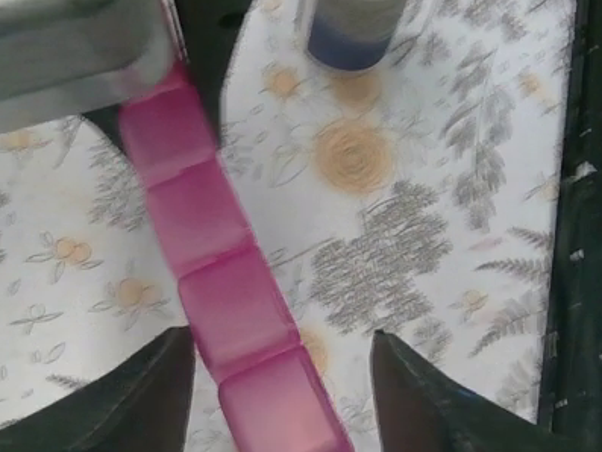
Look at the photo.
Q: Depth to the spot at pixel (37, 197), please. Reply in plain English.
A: It's about 10.9 inches away.
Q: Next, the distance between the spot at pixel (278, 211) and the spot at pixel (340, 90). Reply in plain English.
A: 3.0 inches
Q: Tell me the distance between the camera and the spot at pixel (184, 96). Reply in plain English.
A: 6.7 inches.
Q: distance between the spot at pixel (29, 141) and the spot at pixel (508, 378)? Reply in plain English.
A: Just about 10.0 inches.
